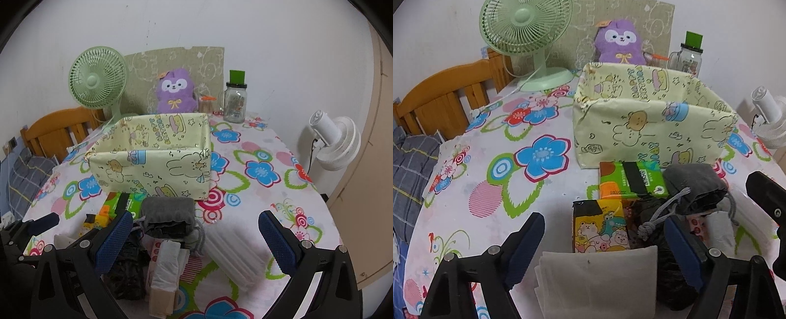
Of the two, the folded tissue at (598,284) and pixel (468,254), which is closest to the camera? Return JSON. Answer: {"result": "folded tissue at (598,284)"}
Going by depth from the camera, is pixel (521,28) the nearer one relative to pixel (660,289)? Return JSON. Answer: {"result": false}
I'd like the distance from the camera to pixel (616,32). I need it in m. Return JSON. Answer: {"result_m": 0.401}
